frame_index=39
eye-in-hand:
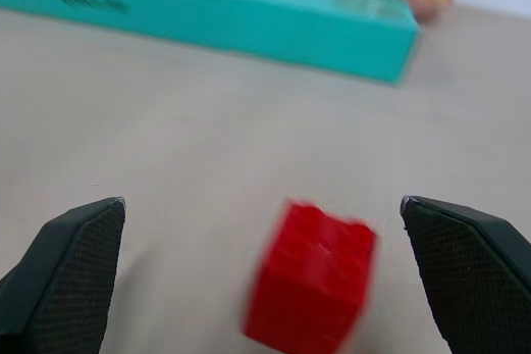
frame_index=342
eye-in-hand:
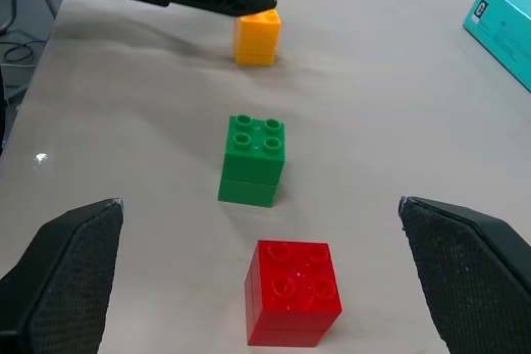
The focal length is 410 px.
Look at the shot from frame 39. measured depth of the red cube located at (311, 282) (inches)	4
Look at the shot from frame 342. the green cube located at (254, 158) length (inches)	2
